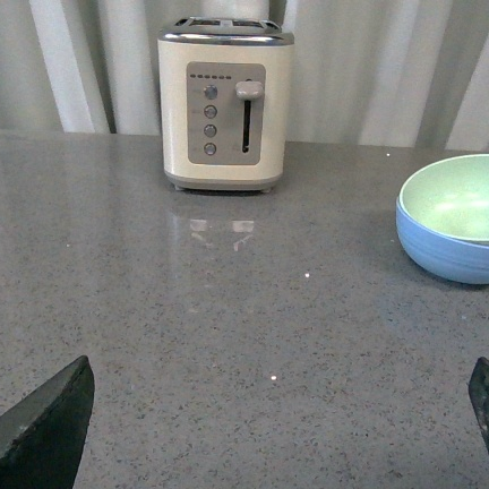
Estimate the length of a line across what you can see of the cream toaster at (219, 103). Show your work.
Actual size: about 14.4 cm
Edges: (160, 101), (288, 107)
Size in pixels = sqrt((288 - 160)^2 + (107 - 101)^2) = 128 px
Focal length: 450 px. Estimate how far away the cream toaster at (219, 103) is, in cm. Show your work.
Distance = focal length * actual size / size in pixels = 450 * 14.4 / 128 = 50.6 cm
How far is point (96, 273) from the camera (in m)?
0.408
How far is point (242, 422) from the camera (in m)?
0.271
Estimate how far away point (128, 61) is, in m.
0.716
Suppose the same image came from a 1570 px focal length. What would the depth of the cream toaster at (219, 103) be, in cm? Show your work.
Distance = focal length * actual size / size in pixels = 1570 * 14.4 / 128 = 176.6 cm
